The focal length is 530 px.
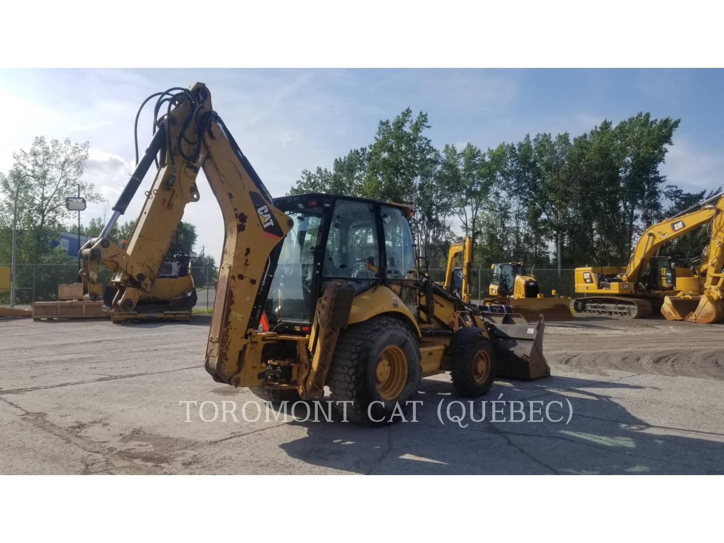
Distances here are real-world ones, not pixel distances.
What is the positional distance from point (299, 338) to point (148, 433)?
1889 millimetres

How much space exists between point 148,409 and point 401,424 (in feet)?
10.4

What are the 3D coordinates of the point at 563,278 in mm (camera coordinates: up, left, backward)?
(-486, -13456, -35625)

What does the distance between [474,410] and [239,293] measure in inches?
131

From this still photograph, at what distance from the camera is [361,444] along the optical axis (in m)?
5.23

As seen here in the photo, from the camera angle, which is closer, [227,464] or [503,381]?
[227,464]

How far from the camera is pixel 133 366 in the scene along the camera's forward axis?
978 centimetres

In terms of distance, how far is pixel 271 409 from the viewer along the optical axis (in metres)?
6.63

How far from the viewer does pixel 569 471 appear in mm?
4559

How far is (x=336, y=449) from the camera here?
200 inches

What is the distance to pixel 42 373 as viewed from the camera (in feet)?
29.2

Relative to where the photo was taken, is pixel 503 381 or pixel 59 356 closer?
pixel 503 381

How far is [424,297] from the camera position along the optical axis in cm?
732

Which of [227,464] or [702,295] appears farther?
[702,295]

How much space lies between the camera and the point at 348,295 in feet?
17.3

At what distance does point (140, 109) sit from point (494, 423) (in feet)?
16.1

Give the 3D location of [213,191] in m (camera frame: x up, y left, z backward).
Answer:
(0.78, 1.45, -5.23)

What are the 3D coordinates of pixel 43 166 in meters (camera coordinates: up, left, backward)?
(7.30, 22.09, -37.06)

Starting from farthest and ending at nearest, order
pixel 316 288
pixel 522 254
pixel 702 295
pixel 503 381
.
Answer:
1. pixel 522 254
2. pixel 702 295
3. pixel 503 381
4. pixel 316 288

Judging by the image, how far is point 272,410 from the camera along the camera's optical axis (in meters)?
6.59

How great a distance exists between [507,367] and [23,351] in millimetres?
10040

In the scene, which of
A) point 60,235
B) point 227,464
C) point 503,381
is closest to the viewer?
point 227,464

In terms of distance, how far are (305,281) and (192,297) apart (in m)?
14.5
